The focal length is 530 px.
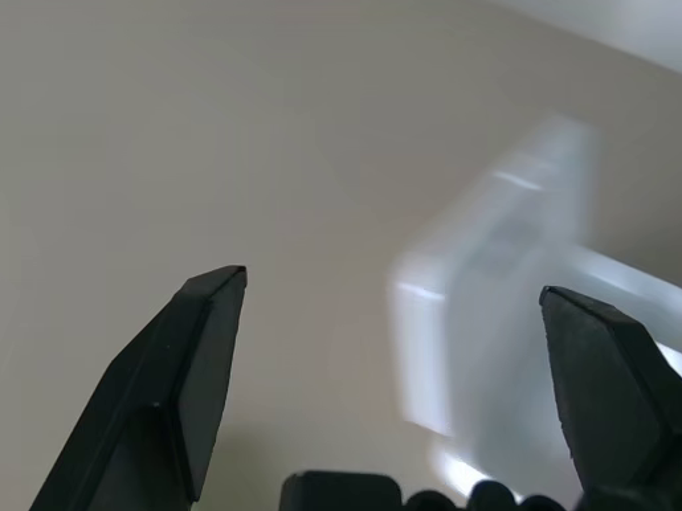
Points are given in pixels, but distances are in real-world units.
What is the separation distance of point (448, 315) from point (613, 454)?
0.21 m

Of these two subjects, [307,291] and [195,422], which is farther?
[307,291]

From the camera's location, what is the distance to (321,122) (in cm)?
49.0

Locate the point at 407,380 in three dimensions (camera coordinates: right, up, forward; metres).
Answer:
(0.032, -0.062, 0.253)

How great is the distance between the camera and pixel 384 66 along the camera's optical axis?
61.4 centimetres

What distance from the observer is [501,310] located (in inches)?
11.60

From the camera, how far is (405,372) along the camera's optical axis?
10.15 inches

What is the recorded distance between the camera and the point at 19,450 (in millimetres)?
219

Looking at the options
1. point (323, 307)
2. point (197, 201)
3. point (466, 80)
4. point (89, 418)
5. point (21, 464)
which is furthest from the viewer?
point (466, 80)

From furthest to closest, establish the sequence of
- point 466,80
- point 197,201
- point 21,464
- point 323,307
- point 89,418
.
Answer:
point 466,80 → point 197,201 → point 323,307 → point 21,464 → point 89,418

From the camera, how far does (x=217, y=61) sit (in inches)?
23.98

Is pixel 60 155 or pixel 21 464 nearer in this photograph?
pixel 21 464

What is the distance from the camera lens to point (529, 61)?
2.142ft

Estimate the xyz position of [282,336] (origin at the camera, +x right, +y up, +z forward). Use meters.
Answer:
(-0.031, -0.043, 0.274)

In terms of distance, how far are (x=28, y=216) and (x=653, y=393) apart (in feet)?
1.25

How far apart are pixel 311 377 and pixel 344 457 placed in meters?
0.04

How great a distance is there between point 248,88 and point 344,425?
0.42m

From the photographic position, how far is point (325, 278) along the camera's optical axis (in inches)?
12.31

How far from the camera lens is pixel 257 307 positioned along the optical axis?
292mm

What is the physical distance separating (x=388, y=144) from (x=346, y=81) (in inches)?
5.98

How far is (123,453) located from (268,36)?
0.69 metres

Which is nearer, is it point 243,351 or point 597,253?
point 243,351

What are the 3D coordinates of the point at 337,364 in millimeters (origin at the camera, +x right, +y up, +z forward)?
(-2, -55, 261)
